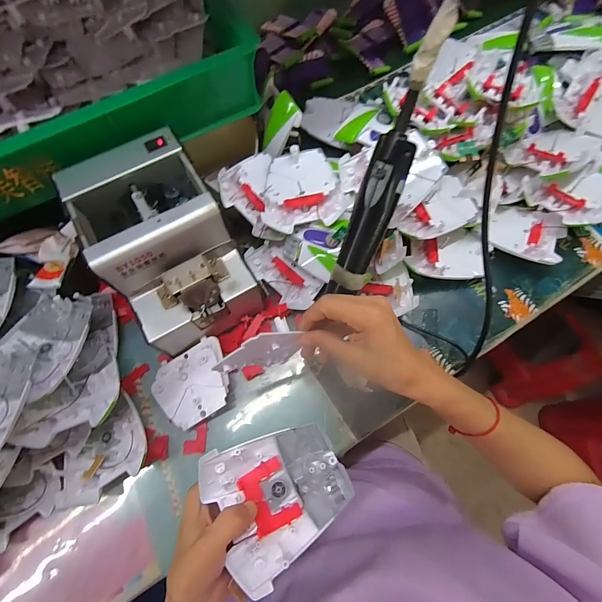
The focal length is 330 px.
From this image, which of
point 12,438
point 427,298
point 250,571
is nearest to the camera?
point 250,571

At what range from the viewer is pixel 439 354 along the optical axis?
397 mm

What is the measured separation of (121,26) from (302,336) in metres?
0.41

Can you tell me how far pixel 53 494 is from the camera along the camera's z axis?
329mm

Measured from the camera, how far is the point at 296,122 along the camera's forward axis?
413 millimetres

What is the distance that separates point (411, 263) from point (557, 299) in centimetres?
19.2

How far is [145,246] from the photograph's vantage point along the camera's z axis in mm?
292

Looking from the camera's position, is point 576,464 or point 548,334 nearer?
point 576,464

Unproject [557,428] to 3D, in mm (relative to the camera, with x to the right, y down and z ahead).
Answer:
(774, 386, 997)

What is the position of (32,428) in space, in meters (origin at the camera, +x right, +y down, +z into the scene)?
(-0.252, 0.119, 0.310)

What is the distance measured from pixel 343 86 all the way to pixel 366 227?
1.336 feet

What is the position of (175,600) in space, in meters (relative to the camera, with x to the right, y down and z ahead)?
(-0.089, 0.213, 0.235)

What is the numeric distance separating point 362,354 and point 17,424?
31.6cm

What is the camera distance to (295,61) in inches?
21.62

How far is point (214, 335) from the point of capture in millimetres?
384

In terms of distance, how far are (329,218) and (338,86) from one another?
13.76 inches

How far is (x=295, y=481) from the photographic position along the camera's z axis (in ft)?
0.89

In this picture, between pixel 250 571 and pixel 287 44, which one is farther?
pixel 287 44

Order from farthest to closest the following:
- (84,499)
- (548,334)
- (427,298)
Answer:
1. (548,334)
2. (427,298)
3. (84,499)

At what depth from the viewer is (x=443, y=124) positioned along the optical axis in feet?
1.39

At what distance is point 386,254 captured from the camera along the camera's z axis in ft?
1.32

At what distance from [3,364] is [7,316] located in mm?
60
